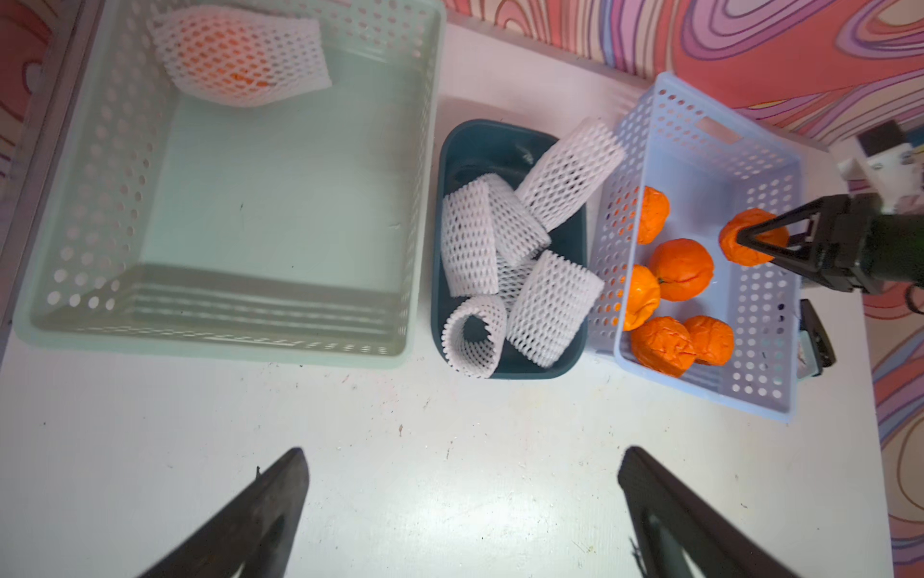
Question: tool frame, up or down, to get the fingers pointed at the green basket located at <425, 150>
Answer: up

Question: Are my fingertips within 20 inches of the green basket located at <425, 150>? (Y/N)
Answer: Y

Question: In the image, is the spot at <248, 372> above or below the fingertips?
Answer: above

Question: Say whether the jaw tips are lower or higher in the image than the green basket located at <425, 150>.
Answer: lower

